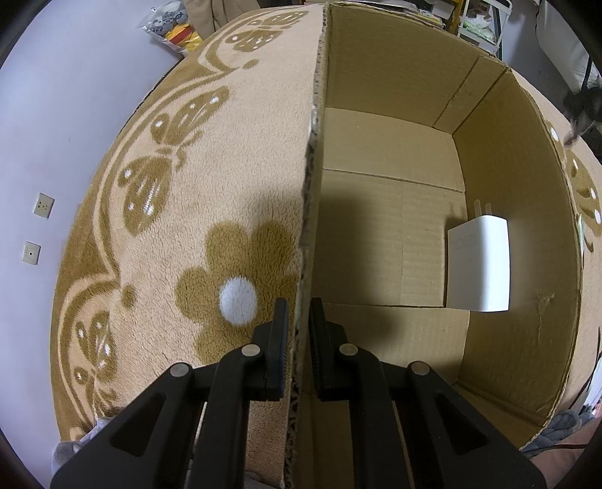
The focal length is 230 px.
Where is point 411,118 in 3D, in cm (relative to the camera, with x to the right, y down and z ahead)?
(10.7, -12.0, 17.7)

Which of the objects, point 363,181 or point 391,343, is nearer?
point 391,343

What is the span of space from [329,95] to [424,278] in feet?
0.55

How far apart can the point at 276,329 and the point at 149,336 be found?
15.3cm

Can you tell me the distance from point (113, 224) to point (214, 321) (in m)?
0.18

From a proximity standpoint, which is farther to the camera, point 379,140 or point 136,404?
point 379,140

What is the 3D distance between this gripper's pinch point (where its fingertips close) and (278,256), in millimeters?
49

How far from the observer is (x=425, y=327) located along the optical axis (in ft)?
0.48

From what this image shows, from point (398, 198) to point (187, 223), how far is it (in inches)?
6.95

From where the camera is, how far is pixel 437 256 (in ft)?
0.51

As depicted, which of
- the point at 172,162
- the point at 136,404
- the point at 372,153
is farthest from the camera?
the point at 172,162

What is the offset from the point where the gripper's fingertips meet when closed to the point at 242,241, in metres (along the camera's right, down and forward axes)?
(-0.043, -0.038, 0.045)

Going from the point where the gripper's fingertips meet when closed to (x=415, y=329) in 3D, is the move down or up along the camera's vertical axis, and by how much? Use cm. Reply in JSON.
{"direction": "down", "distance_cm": 2.7}

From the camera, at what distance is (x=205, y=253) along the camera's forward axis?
0.18 meters

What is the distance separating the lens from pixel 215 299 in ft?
0.55

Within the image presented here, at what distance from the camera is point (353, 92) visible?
0.527 feet

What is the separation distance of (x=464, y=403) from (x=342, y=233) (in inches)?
5.30

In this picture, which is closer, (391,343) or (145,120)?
(391,343)

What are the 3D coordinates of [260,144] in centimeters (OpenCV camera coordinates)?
(-3.4, -9.1, 19.4)

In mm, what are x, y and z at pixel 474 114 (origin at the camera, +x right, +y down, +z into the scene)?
(158, -117, 137)

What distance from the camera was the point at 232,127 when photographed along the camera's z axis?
0.20 m

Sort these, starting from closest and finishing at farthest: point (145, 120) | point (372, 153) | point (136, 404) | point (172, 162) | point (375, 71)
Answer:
point (136, 404), point (375, 71), point (372, 153), point (172, 162), point (145, 120)

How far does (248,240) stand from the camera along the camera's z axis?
175 mm

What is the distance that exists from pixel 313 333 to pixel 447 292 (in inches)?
4.97

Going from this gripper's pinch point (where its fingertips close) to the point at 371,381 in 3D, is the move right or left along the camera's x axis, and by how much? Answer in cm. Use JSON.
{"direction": "right", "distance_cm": 2.3}

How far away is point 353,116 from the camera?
182 mm

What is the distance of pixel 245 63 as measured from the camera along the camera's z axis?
233mm
